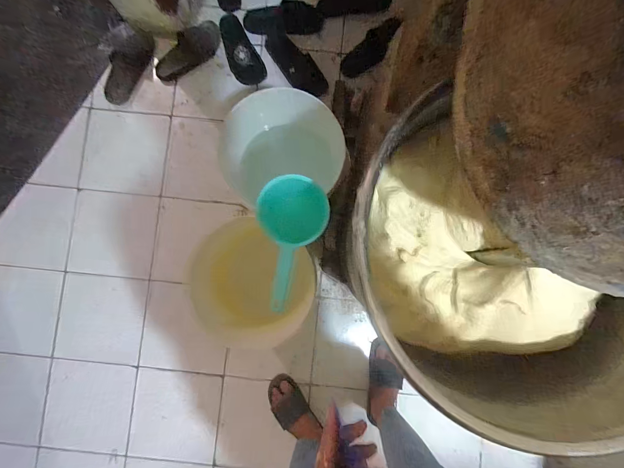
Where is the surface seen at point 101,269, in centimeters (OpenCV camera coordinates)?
(-78.1, 13.3, 111.2)

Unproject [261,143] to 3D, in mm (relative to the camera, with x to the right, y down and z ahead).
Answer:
(-126, -226, 752)

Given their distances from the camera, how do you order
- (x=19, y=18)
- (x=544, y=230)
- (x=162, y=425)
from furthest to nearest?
(x=162, y=425)
(x=19, y=18)
(x=544, y=230)

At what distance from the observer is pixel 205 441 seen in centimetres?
124.4

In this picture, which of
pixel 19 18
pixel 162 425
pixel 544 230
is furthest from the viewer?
pixel 162 425

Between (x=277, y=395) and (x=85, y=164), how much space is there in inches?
40.74

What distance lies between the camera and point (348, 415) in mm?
1030

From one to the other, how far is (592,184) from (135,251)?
1.144 meters

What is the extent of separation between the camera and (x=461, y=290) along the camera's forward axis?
539 millimetres

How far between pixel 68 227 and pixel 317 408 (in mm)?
1044

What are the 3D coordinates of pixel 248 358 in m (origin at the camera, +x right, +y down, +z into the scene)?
(-0.218, 0.430, 1.036)

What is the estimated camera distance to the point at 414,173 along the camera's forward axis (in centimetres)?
53.9

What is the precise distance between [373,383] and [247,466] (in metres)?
0.537

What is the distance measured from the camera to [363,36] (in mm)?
1034

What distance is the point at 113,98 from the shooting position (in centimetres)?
103.1

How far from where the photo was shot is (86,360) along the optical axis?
1.117 metres

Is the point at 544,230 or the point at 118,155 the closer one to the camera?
the point at 544,230

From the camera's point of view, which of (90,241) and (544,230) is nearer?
(544,230)

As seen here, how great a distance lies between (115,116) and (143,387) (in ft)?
3.178

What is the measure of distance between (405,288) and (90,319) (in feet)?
3.759

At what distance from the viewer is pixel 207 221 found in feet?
3.463

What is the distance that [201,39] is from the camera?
102.9 centimetres
